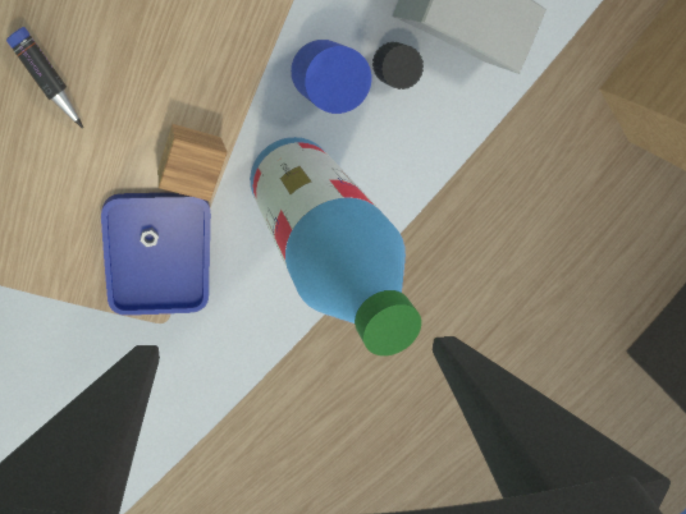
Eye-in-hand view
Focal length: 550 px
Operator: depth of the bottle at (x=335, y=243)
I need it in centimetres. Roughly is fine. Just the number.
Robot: 28
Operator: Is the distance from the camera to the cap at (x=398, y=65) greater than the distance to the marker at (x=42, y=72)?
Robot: yes
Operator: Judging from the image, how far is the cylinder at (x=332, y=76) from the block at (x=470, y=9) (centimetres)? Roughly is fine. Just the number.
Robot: 11
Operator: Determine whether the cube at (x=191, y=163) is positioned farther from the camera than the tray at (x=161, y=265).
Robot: no
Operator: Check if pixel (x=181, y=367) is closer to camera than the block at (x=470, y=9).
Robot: no
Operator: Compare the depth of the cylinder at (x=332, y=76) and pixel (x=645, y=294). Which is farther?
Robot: pixel (x=645, y=294)
